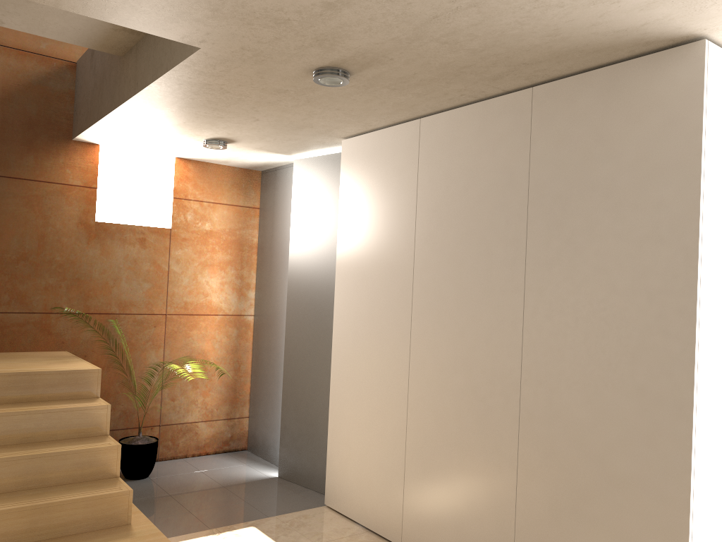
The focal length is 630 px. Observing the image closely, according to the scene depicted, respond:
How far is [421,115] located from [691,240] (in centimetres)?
174

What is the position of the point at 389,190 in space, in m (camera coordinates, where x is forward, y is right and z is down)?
(3.84, 0.18, -0.50)

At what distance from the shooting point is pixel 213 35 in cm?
259

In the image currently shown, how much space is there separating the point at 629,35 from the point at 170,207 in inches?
153

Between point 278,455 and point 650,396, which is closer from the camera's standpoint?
point 650,396

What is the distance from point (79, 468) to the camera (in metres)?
3.39

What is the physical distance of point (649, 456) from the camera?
8.03 feet

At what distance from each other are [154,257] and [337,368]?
1953 mm

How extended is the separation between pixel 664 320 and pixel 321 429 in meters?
2.79

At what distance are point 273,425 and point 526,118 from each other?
341 centimetres

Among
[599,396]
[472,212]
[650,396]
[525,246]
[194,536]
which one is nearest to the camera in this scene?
[650,396]

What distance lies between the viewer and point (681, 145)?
2411mm

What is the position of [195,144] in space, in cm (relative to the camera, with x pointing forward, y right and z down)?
(470, -124, -95)

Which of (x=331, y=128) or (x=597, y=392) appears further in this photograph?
(x=331, y=128)

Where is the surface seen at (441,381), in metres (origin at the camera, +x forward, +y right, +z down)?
(3.39, 0.43, 0.60)

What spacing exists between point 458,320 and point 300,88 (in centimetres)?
147

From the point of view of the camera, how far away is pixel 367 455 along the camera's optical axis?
3.87 metres

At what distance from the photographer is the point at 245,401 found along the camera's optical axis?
5.62m

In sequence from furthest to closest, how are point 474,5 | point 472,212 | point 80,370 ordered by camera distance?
1. point 80,370
2. point 472,212
3. point 474,5

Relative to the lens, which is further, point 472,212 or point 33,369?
point 33,369

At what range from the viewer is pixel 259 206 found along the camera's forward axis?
18.7 ft

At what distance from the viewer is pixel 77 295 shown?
4776mm

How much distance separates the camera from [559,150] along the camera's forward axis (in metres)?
2.86
